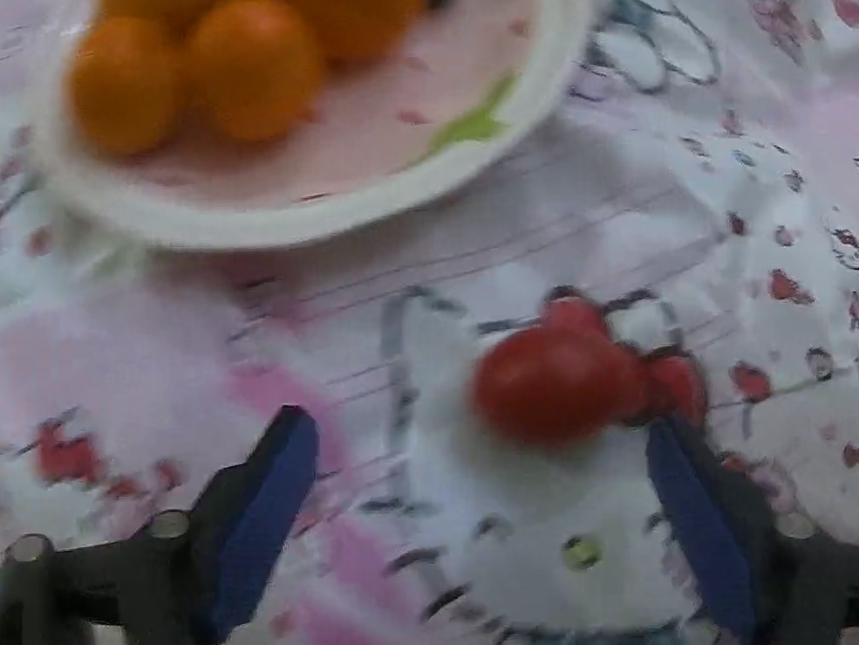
The true width of the red cherry tomato at (547, 384) is 1 in.
